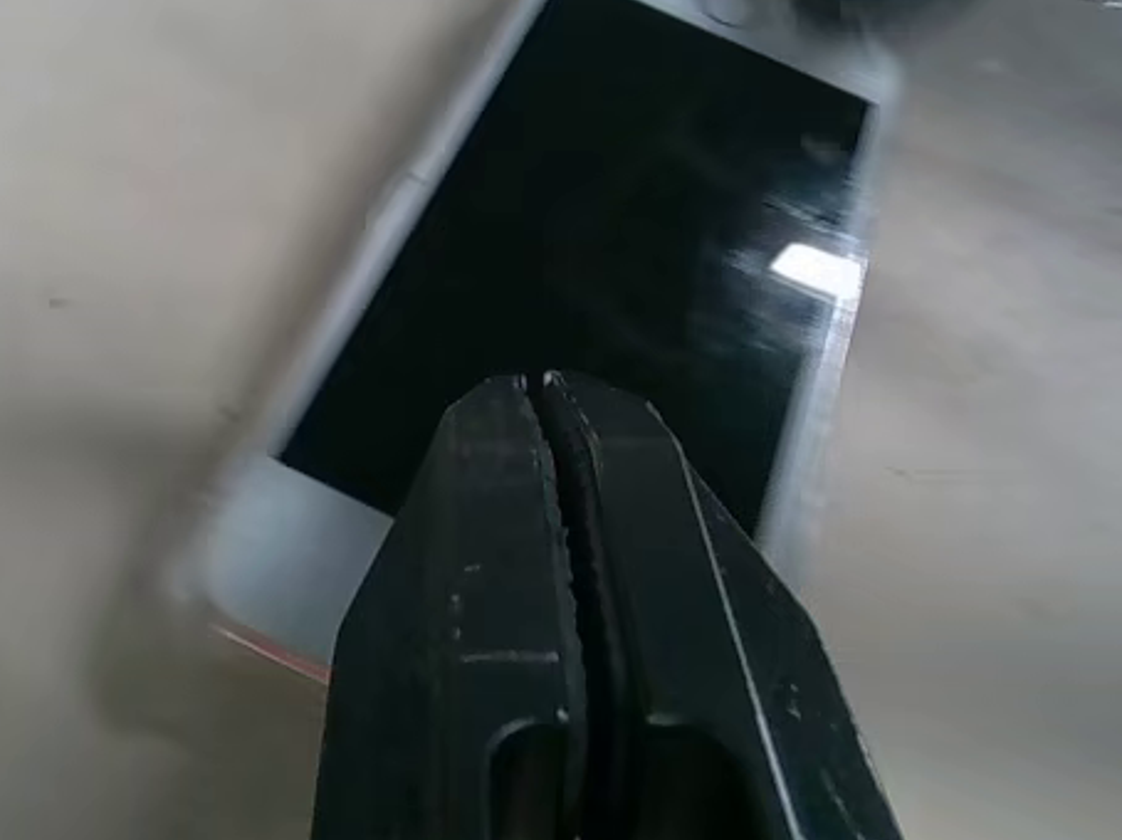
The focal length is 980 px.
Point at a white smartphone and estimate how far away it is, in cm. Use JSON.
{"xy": [633, 250], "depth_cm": 12.2}
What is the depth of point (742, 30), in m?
0.145
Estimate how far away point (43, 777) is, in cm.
8.2
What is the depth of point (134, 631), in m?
0.090
